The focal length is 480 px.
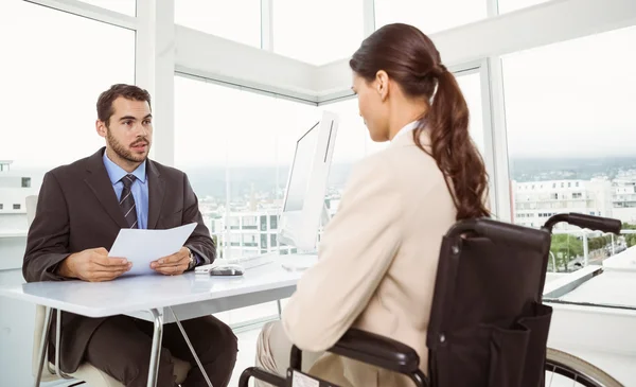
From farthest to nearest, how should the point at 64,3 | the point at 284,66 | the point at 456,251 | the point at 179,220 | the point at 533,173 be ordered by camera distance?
the point at 284,66 → the point at 533,173 → the point at 64,3 → the point at 179,220 → the point at 456,251

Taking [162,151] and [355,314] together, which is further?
[162,151]

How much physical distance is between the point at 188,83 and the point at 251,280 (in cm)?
252

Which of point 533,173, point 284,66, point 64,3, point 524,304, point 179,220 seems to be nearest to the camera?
point 524,304

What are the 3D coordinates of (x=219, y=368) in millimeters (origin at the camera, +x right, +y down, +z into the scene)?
(-341, 608, 1653)

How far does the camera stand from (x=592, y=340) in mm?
2973

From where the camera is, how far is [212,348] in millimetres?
1665

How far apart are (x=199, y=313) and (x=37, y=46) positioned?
2.20 metres

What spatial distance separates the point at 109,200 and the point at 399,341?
1249 millimetres

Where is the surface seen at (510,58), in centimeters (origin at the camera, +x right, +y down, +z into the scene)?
(139, -97, 344)

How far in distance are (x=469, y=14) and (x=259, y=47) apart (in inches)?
69.8

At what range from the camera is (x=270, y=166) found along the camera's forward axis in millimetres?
4141

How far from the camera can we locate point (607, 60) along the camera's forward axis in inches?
121

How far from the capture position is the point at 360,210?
81 centimetres

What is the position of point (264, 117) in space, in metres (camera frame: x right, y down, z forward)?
(-0.47, -0.66, 4.14)

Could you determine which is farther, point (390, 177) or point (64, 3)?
point (64, 3)

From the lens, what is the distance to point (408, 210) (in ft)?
2.65

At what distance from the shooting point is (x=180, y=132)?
343 cm

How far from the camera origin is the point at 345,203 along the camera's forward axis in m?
0.83

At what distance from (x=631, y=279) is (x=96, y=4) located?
383cm

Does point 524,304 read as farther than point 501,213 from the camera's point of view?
No

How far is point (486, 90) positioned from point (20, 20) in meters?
2.95

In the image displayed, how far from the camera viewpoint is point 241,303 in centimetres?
134
